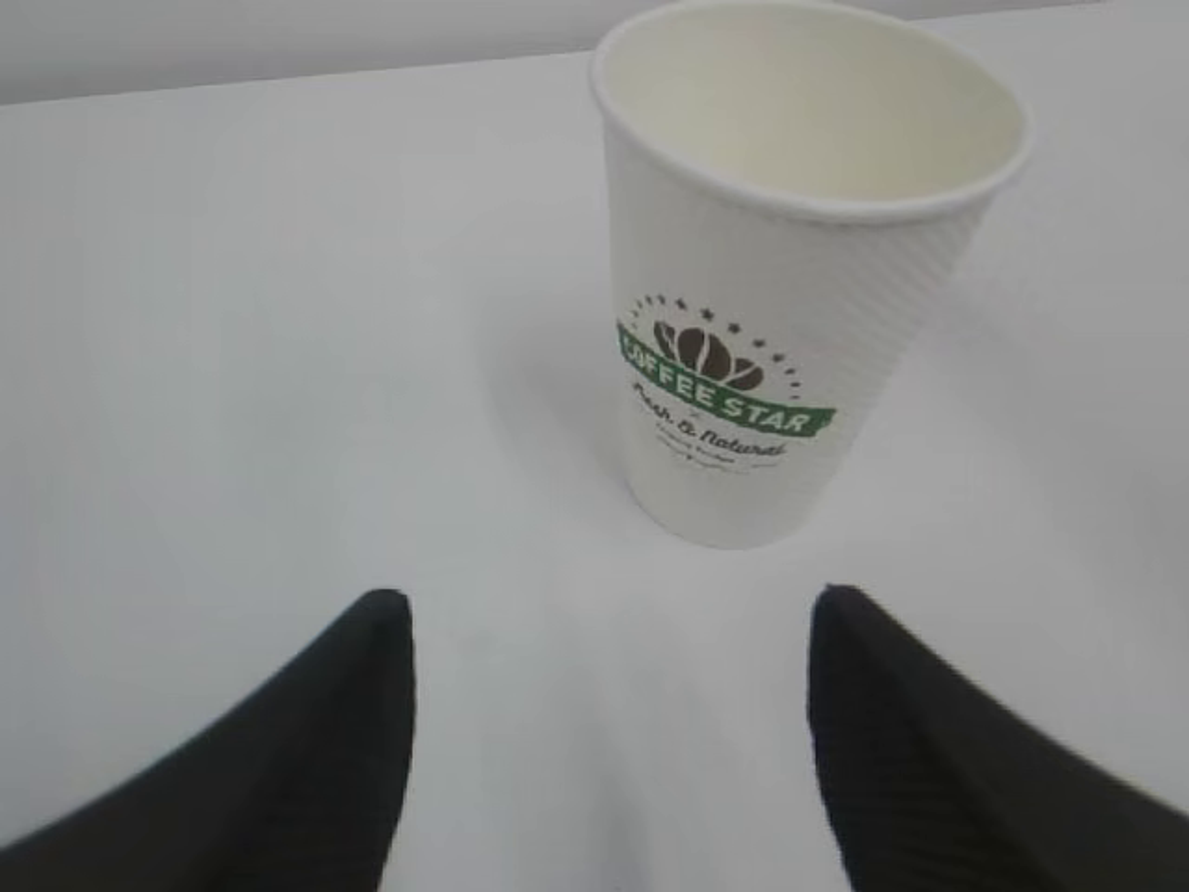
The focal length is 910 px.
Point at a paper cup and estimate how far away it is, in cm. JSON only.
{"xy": [790, 281], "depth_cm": 16.9}
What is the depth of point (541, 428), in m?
0.272
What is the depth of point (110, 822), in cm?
6.9
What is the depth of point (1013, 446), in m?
0.277
